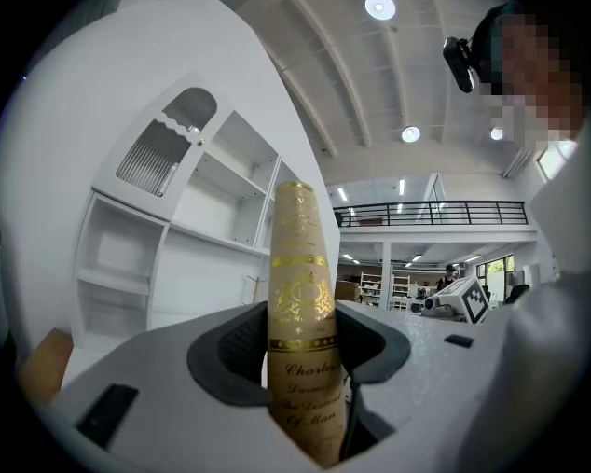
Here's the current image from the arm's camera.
distance from camera to the spot at (350, 167), in meters? Roughly is fine. Leave out the unit.
Answer:
4.7
distance from camera to the spot at (212, 245), in meters? Roughly is fine. Leave out the unit.
Answer:
0.7
distance from camera to the spot at (222, 263), in meters? Roughly is fine. Leave out the unit.
Answer:
0.8
distance from camera to the spot at (362, 215), in meters? Roughly is fine. Leave out the unit.
Answer:
4.5
distance from camera to the spot at (323, 201), in meters? Roughly is fine. Leave out the unit.
Answer:
2.1
distance from camera to the spot at (289, 261), in meters? Roughly is fine. Leave out the unit.
Answer:
0.1
What is the depth value of the spot at (410, 160), in meters? Roughly is fine. Leave out the unit.
Answer:
3.6
